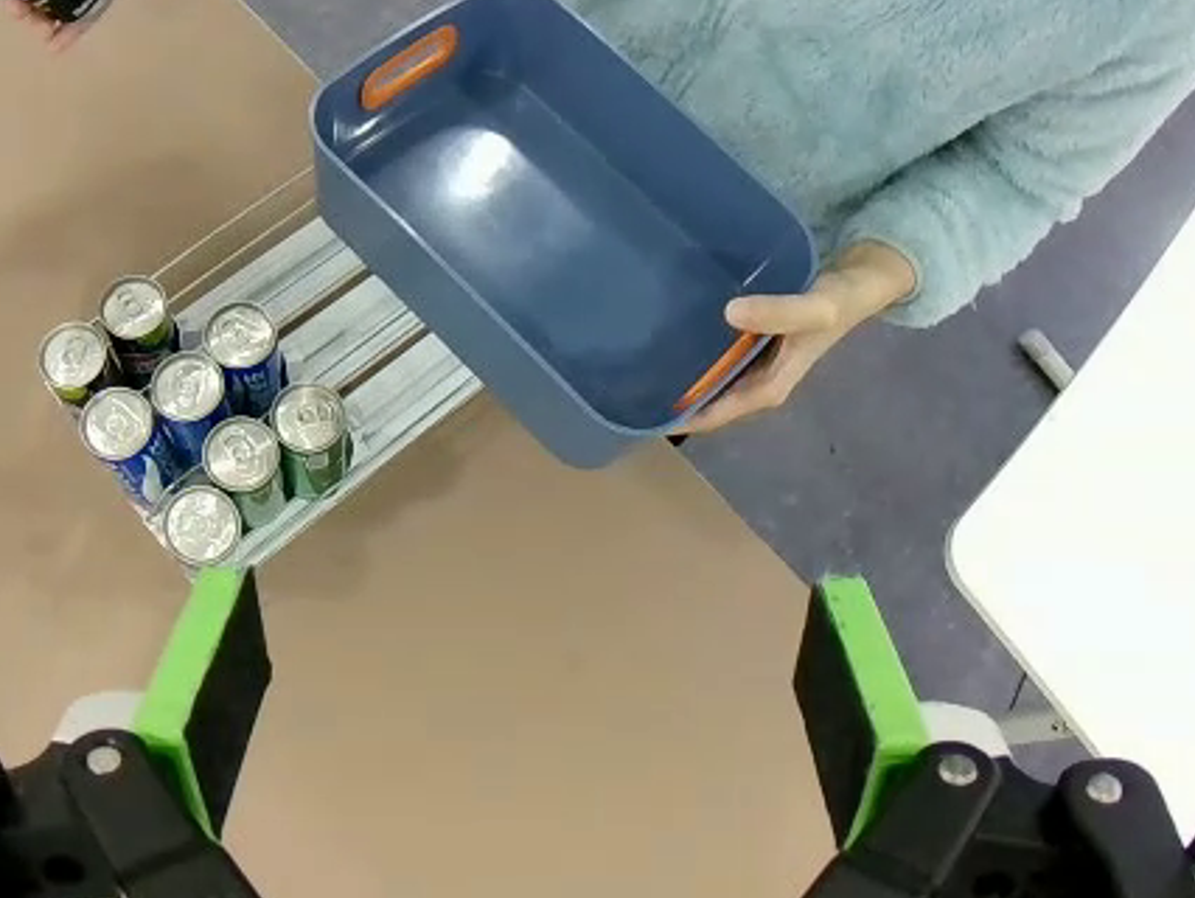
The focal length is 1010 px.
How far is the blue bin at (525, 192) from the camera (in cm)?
61.8
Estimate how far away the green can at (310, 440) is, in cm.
69.3
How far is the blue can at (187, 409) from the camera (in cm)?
70.7
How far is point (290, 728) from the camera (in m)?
0.710
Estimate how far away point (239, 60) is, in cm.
95.8
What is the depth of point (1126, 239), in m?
2.228
